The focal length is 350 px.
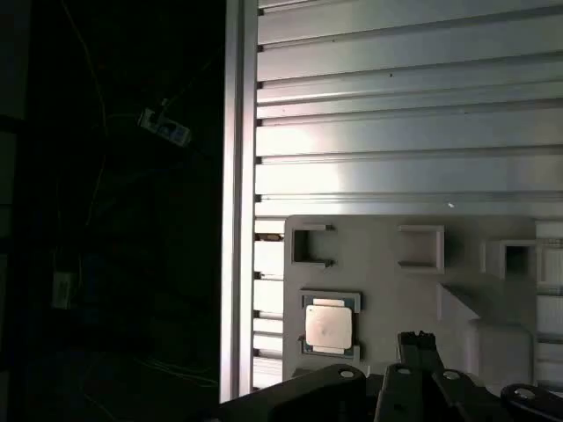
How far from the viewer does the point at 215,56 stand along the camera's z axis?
1.242 m

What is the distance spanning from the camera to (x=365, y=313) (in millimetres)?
316

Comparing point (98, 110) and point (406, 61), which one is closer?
point (406, 61)

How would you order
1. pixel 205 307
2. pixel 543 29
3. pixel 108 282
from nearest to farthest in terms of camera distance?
pixel 543 29
pixel 205 307
pixel 108 282

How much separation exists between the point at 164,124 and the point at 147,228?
39.6 centimetres

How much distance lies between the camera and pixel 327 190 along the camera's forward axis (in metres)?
0.336

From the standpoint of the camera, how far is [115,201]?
1365 millimetres

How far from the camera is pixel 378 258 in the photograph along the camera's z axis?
0.314 meters

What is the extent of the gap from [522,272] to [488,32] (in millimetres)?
203

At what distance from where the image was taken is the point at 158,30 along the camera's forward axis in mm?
1323

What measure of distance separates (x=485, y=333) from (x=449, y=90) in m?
0.221

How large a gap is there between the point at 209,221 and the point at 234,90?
2.973ft

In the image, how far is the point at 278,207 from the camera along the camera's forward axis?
352 mm

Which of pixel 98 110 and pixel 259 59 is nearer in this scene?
pixel 259 59

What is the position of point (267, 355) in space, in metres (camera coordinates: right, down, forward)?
(-0.012, 0.138, 0.347)

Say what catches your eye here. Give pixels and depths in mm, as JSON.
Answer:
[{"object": "cpu", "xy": [330, 325], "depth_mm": 317}]

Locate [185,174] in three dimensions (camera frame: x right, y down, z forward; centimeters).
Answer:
(-34.5, -15.8, 127.1)

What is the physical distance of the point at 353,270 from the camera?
320 millimetres
